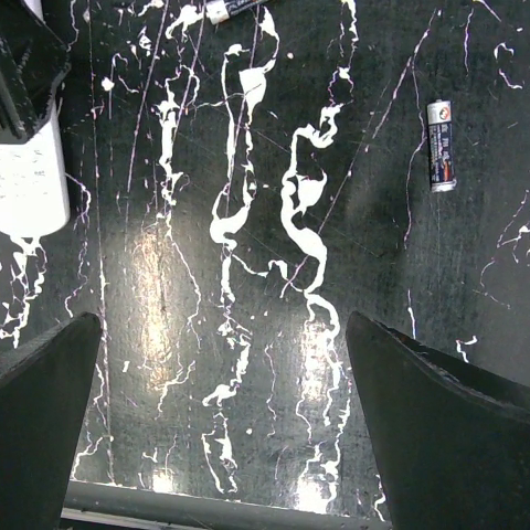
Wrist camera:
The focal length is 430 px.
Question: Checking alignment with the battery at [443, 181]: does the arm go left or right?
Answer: Looks like right.

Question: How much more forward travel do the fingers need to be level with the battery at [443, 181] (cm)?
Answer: 8.6 cm ahead.

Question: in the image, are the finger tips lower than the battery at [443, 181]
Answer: Yes.

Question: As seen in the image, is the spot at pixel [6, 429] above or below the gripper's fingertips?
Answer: In the image, the spot at pixel [6, 429] is below the gripper's fingertips.

